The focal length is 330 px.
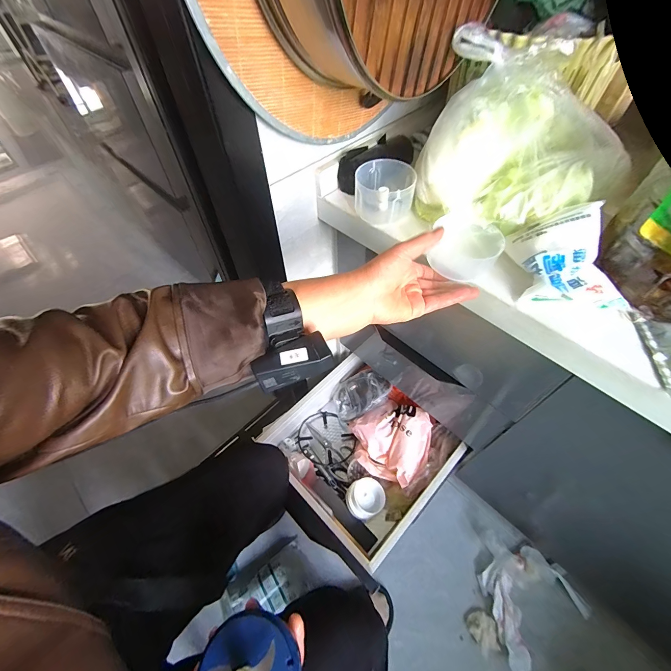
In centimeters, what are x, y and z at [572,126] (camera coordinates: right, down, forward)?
(29.5, -26.0, 40.9)

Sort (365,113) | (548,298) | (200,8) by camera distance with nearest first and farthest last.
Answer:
(200,8) → (548,298) → (365,113)

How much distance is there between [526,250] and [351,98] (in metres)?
0.321

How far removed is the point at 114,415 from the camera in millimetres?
235

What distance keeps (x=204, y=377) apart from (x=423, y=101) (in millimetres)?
646

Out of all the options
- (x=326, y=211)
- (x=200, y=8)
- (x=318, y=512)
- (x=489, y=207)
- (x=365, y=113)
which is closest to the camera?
(x=200, y=8)

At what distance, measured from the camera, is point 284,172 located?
1.552ft

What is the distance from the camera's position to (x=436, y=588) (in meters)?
0.839

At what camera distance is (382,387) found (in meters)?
0.898

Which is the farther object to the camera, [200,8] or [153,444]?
[153,444]

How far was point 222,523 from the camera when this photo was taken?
1.542ft

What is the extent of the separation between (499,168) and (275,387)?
1.338 ft

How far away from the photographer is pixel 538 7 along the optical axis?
411 mm

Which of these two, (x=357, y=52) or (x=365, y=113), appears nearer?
(x=357, y=52)

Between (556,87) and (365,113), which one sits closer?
(556,87)

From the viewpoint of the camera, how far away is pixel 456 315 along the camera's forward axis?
3.349ft

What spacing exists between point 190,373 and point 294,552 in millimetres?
788

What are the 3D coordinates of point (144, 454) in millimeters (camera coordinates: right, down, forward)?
(-602, 376, 1035)

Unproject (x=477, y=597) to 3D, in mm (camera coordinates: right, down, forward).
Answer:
(352, 651, 814)

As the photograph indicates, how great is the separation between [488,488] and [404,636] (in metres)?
0.465

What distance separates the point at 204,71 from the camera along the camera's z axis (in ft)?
1.103

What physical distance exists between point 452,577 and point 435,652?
0.514 feet

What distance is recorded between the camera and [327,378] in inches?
35.73
